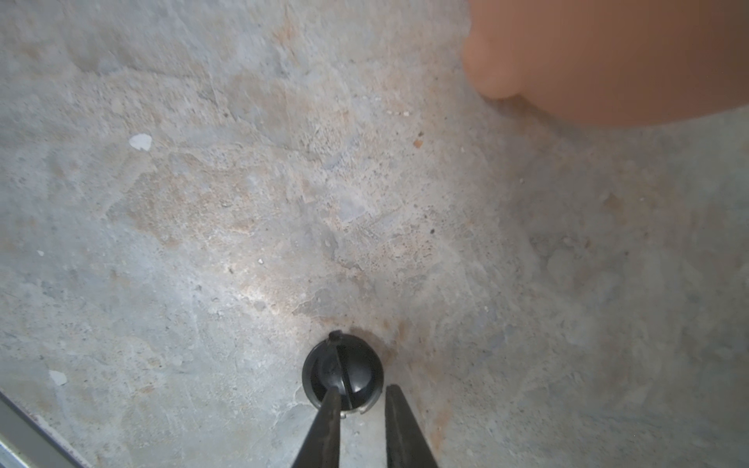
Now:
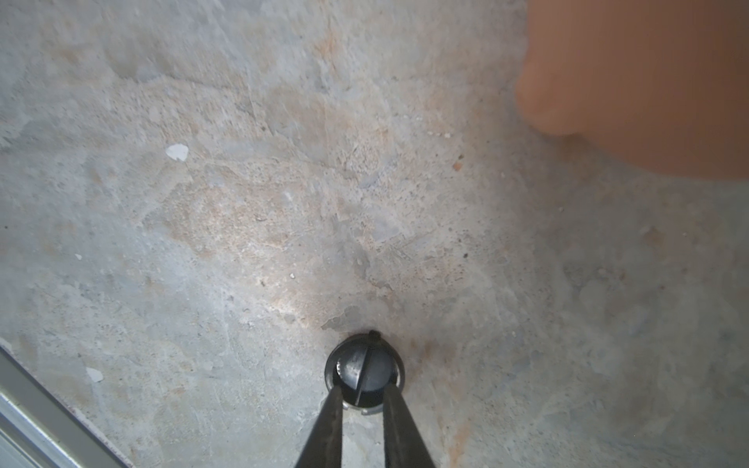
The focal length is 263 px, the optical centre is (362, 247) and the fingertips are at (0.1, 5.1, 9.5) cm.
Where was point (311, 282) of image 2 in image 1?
[279, 267]
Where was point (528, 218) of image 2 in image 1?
[491, 191]
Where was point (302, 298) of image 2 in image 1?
[271, 283]
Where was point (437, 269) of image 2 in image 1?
[406, 246]
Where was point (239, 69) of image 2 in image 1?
[200, 58]
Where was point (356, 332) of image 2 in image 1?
[328, 316]
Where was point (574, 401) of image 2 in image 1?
[552, 375]
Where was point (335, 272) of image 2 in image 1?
[303, 255]
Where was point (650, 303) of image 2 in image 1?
[616, 269]
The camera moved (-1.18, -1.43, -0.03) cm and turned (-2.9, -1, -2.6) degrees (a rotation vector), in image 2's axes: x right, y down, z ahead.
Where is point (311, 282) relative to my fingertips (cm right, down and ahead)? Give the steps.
Match in image 1: (279, 267)
Lens distortion: small
Corrected for the turn = (279, 267) rotated by (2.9, 1, 2.6) degrees = (284, 250)
Disparity in y = 250 - 282 = -32 px
Pixels from centre = 250 - 247 = 3 px
Depth = (focal length * move down - pixels from centre * move ahead) / disparity = (263 * (-1.43) - 3 * (-0.03)) / (-32) = (-376.09 - (-0.09)) / (-32) = -376 / (-32) = 11.8 cm
Right of the camera = (x - centre x) * depth / focal length = (311 - 362) * 11.8 / 263 = -2.3 cm
Down from the camera = (y - centre y) * depth / focal length = (282 - 247) * 11.8 / 263 = 1.6 cm
From the fingertips = (right, down, depth) - fingertips = (-2.3, 1.6, 11.8) - (0.1, 5.1, 9.5) = (-2.4, -3.5, 2.3) cm
Is that point where the fingertips would close? no
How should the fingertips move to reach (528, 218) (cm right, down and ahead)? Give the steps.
Match in image 1: (491, 191)
Lens distortion: small
Corrected for the turn = (491, 191) rotated by (2.9, 1, 2.6) degrees = (501, 183)
Disparity in y = 183 - 218 = -35 px
Pixels from centre = 183 - 247 = -64 px
Depth = (focal length * move down - pixels from centre * move ahead) / disparity = (263 * (-1.43) - (-64) * (-0.03)) / (-35) = (-376.09 - 1.92) / (-35) = -378.01 / (-35) = 10.8 cm
Right of the camera = (x - centre x) * depth / focal length = (528 - 362) * 10.8 / 263 = 6.8 cm
Down from the camera = (y - centre y) * depth / focal length = (218 - 247) * 10.8 / 263 = -1.2 cm
From the fingertips = (right, down, depth) - fingertips = (6.8, -1.2, 10.8) - (0.1, 5.1, 9.5) = (6.7, -6.3, 1.3) cm
Is that point where the fingertips would close? no
